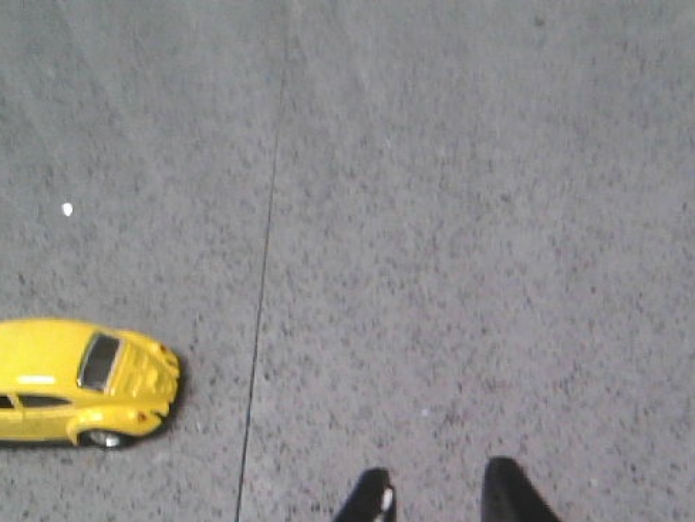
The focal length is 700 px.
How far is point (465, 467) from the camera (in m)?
0.273
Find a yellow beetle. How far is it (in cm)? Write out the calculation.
Pixel: (77, 383)
Opposite edges: (76, 442), (84, 322)
Apparent size = sqrt((84 - 76)^2 + (442 - 322)^2) = 120 px
True size ≈ 4.8 cm
Depth = focal length * true size / apparent size = 700 * 4.8 / 120 = 28.0 cm
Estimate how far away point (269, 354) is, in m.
0.312
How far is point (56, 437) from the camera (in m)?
0.283
